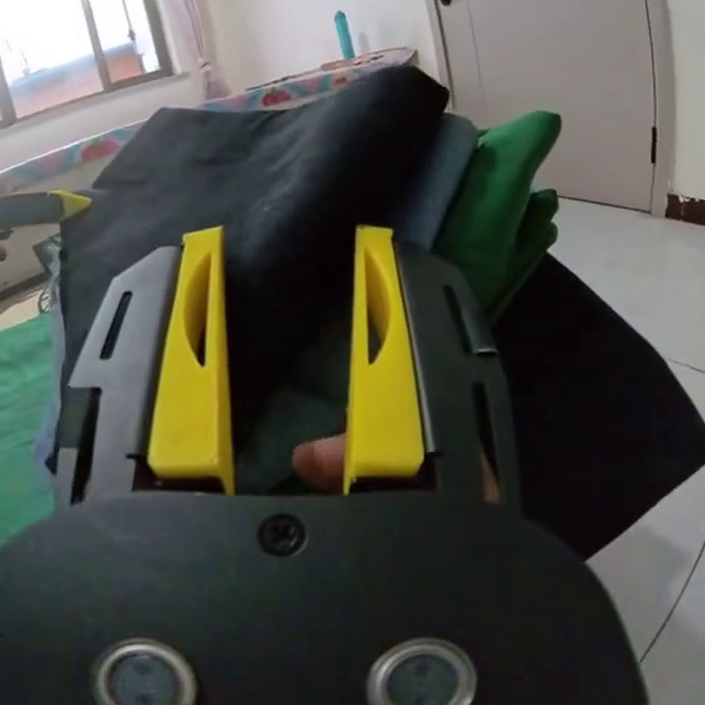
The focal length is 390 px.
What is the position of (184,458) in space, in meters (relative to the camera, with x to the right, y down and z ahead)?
(-0.028, 0.020, 0.064)

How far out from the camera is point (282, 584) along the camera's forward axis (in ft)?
0.162

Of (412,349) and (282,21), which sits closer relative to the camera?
(412,349)

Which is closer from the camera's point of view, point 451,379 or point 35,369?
point 451,379

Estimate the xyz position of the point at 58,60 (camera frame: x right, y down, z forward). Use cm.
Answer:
(-259.7, -242.7, 208.5)

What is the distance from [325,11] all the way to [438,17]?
1005 millimetres

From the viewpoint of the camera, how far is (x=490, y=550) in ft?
0.180

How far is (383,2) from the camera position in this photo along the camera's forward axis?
190.6 centimetres

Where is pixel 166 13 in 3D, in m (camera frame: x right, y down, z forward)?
(-1.696, -3.072, 2.371)

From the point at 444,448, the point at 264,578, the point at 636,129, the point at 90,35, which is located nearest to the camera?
the point at 264,578

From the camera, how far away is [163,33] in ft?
8.340

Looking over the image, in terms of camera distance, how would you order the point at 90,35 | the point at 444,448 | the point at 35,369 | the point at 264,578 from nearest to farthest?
the point at 264,578 → the point at 444,448 → the point at 35,369 → the point at 90,35

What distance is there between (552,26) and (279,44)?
2.332 meters

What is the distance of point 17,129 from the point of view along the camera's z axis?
6.815 feet

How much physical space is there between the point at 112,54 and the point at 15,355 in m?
3.442

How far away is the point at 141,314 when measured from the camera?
81 millimetres

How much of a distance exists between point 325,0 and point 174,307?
326.8 centimetres

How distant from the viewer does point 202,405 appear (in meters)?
0.071

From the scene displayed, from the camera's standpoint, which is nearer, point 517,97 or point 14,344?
point 14,344

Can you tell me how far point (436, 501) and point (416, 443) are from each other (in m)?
0.014

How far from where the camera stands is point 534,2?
4.624 ft

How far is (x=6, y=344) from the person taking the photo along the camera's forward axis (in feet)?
2.458
